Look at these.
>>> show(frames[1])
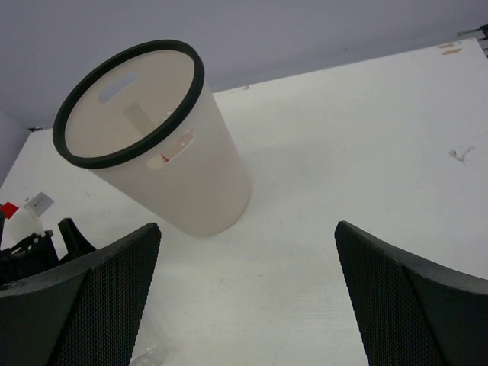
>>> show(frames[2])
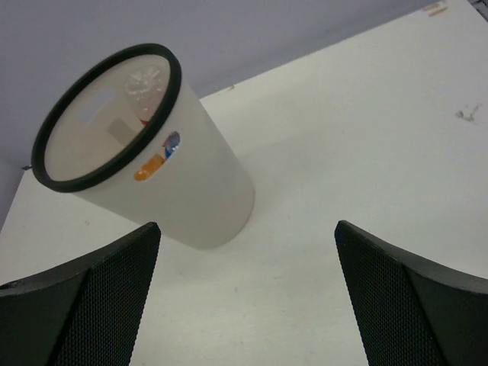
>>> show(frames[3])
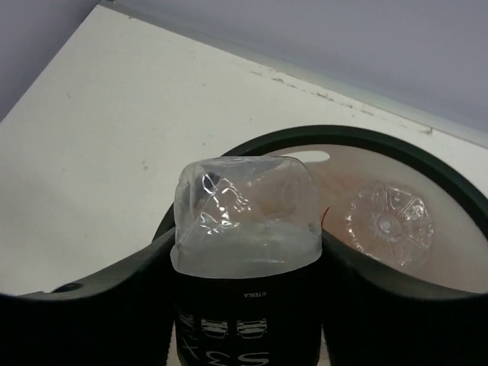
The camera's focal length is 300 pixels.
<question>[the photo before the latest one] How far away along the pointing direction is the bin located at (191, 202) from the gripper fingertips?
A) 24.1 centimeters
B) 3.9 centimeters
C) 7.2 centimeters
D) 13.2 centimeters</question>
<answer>D)</answer>
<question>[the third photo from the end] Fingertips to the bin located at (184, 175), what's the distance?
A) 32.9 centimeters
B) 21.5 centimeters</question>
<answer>B)</answer>
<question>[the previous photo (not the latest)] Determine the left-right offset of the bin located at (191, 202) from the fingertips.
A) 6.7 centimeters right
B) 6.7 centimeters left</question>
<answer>B)</answer>
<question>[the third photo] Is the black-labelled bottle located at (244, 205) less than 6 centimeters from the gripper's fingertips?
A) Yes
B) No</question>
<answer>A)</answer>
